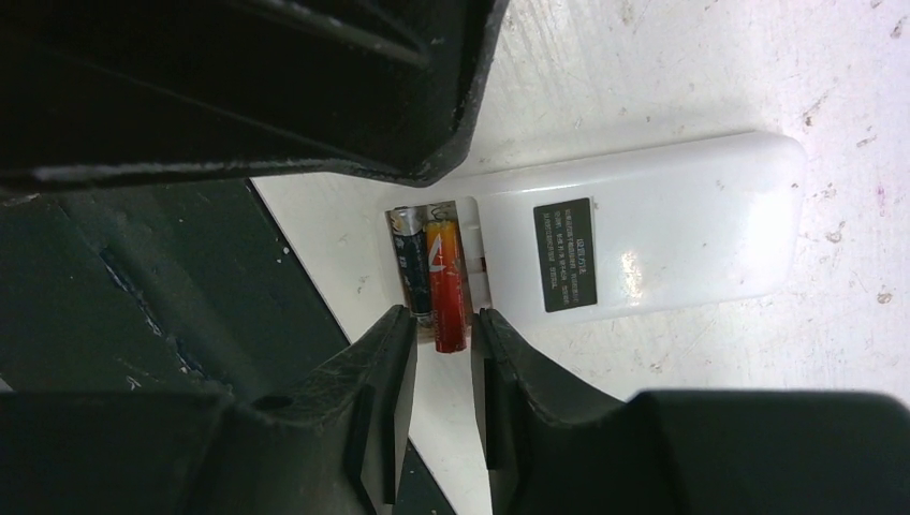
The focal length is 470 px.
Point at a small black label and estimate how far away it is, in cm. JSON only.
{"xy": [560, 219], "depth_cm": 14.1}
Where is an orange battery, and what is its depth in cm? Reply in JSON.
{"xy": [443, 249], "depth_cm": 14.4}
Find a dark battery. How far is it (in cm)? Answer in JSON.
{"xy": [406, 217], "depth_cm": 14.3}
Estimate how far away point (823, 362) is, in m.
0.19
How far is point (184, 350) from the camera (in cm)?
17.8
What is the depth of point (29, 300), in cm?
16.8
